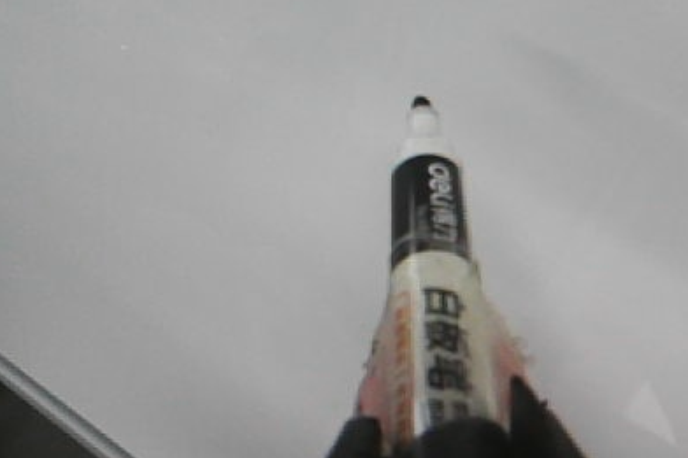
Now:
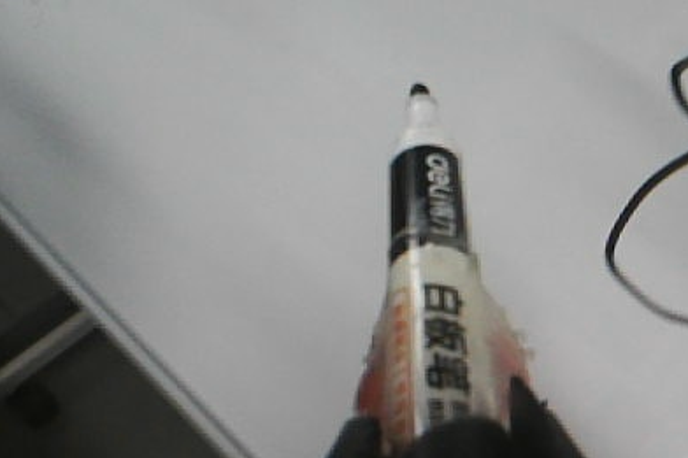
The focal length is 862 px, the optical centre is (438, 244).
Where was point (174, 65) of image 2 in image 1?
out of view
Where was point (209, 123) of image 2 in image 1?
[7, 116]
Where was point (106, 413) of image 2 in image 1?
[38, 445]
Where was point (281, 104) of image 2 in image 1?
[68, 82]
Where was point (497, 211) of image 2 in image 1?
[289, 150]
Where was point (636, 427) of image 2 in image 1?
hidden
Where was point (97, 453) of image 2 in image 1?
out of view
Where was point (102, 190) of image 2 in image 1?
out of view
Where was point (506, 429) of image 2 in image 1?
on the gripper
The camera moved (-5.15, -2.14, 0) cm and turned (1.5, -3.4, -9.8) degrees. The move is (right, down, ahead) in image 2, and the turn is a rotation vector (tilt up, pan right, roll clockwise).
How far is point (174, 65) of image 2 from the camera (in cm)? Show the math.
Match in image 1: out of view, so can't triangulate
Estimated depth ≈ 41.0 cm
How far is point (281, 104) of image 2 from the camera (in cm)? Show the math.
Match in image 1: (68, 82)
Lens distortion: small
With the camera's turn undone = (68, 82) rotated by (-1.5, 3.4, 9.8) degrees = (159, 54)
Disparity in x = 159 - 281 = -122 px
Pixels from centre = 159 - 438 = -279 px
Depth = (focal length * move right - pixels from centre * move ahead) / disparity = (862 * (-5.15) - (-279) * 0) / (-122) = (-4439.3 - 0) / (-122) = -4439.3 / (-122) = 36.4 cm
